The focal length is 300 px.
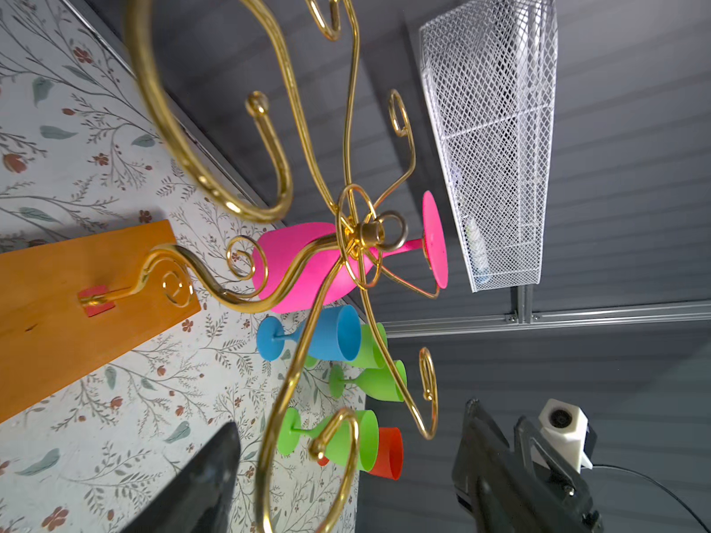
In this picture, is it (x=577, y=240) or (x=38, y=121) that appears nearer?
(x=38, y=121)

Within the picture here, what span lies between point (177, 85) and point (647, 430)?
109.3 cm

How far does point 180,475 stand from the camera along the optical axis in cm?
7.1

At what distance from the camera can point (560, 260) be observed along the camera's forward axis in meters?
0.655

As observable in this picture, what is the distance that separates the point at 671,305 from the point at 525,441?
79.6 cm

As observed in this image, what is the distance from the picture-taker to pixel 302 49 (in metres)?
0.379

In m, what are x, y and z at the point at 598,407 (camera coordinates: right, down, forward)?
(0.571, 0.310, 0.713)

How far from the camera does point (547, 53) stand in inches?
9.60

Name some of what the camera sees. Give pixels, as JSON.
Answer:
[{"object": "pink wine glass", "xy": [307, 272]}, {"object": "wine glass rack", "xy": [368, 232]}]

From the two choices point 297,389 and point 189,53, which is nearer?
point 189,53

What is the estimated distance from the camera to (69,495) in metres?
0.276

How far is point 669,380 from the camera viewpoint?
686 millimetres

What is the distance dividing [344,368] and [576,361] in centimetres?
59.6

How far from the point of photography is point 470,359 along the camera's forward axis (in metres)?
0.887

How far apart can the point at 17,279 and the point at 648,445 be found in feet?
3.453

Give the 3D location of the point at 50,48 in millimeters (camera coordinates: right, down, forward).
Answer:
(-317, -213, 305)

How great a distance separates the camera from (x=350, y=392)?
2.610 ft

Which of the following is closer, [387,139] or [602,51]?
[602,51]
